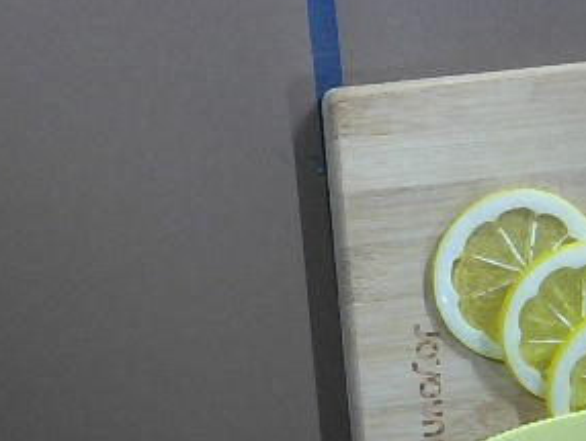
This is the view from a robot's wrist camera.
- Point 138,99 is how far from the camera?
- 0.334 meters
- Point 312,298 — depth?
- 0.347 meters
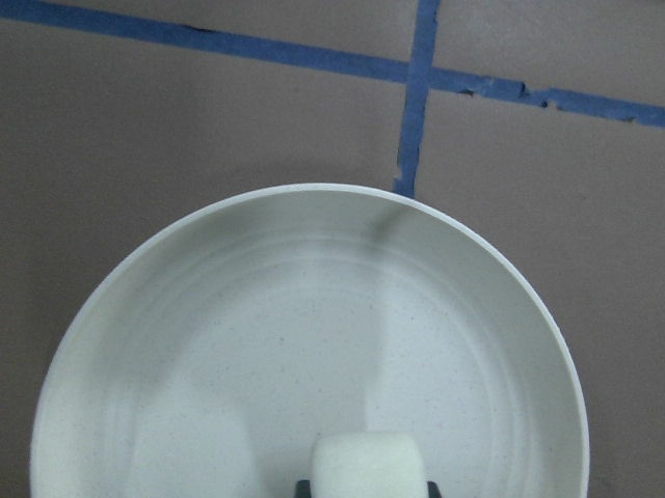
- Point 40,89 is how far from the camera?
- 0.198 meters
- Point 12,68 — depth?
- 0.197 meters
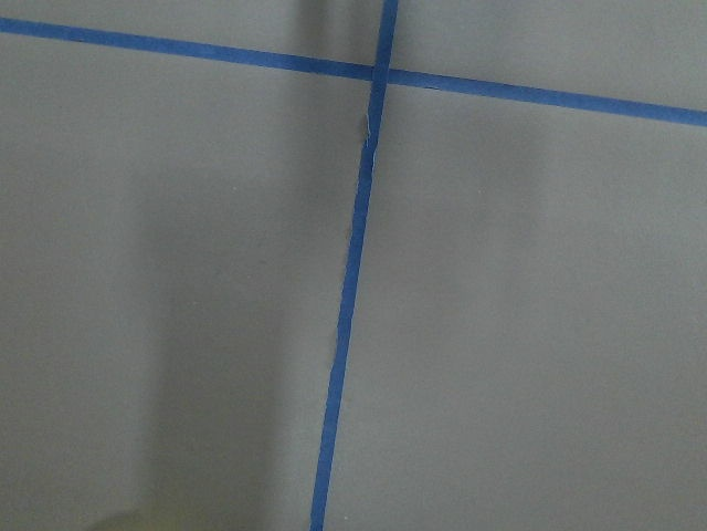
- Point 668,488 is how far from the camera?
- 0.358 meters
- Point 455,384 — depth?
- 0.357 meters
